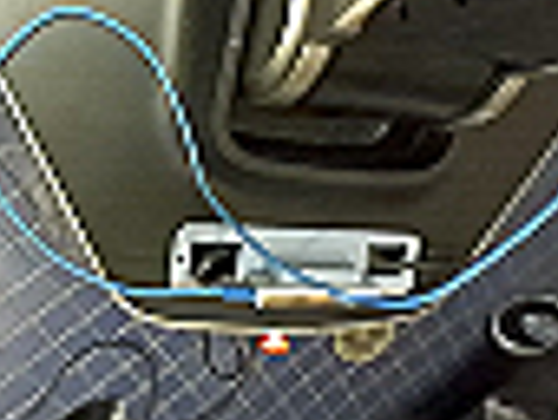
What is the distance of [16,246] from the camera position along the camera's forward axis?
68.2cm

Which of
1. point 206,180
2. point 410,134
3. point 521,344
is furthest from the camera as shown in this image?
point 521,344

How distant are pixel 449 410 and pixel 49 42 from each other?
1049mm

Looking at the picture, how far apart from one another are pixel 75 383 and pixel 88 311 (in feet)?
0.358

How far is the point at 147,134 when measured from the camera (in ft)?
1.260

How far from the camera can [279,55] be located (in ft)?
1.122

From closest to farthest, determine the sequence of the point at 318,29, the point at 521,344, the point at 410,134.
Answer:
the point at 318,29 < the point at 410,134 < the point at 521,344

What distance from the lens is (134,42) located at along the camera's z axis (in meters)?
0.362

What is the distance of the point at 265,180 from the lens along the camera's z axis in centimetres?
43.3

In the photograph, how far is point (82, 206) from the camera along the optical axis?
0.372 meters

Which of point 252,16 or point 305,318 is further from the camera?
point 305,318

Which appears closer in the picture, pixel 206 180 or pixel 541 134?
pixel 206 180

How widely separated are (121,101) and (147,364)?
54.2cm

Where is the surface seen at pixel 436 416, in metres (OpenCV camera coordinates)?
(0.284, 0.381, 1.151)

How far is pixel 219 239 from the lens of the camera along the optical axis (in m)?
0.425

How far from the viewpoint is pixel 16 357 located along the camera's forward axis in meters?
0.727

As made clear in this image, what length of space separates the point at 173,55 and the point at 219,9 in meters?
0.042

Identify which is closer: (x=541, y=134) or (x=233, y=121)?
(x=233, y=121)

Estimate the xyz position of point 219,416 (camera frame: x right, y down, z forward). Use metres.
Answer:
(-0.093, 0.319, 0.912)

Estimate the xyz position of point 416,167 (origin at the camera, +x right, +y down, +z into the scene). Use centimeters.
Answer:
(10.3, -3.3, 47.3)

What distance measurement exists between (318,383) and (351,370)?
0.201 feet

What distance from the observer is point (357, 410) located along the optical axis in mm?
1048

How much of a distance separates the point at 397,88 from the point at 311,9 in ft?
0.267
